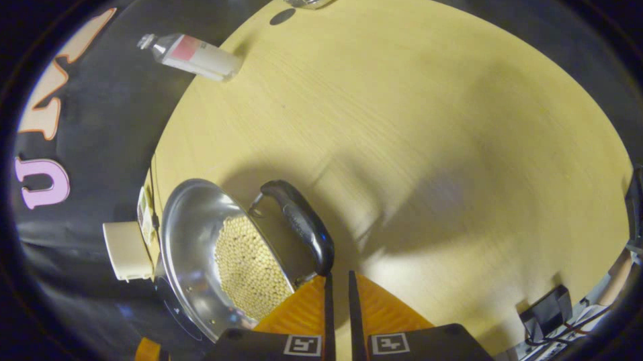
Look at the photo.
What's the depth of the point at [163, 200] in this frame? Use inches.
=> 17.1
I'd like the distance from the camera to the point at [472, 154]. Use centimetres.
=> 14.3
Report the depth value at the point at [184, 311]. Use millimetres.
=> 299
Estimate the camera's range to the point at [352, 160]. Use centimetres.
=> 19.7
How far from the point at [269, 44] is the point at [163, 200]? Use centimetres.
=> 46.2
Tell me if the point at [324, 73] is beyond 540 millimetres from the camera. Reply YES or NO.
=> NO
